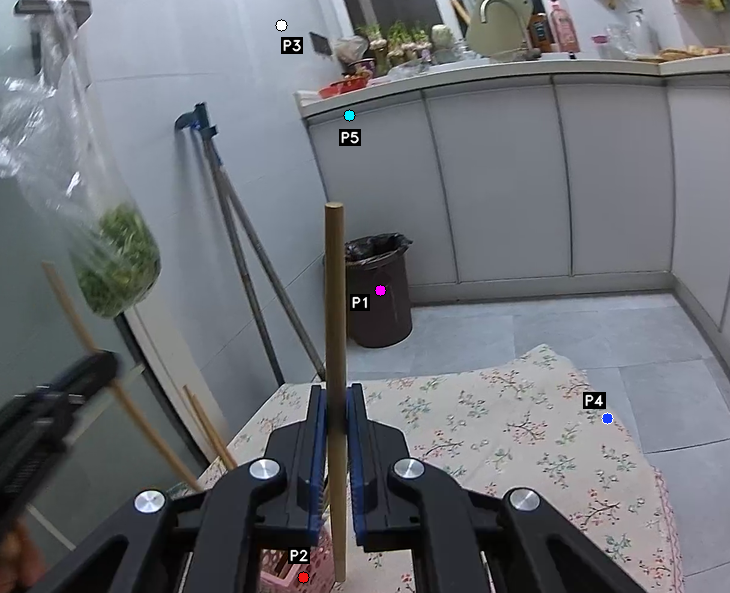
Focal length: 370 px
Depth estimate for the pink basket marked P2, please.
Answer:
About 24.5 centimetres from the camera.
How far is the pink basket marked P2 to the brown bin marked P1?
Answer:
approx 88.8 centimetres
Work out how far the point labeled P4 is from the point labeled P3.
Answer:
~141.1 centimetres
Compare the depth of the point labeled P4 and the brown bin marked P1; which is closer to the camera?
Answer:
Pretty sure it's the point labeled P4.
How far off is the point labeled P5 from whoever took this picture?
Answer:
Somewhere near 109.5 centimetres.
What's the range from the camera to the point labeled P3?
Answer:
It's 102.0 centimetres away.
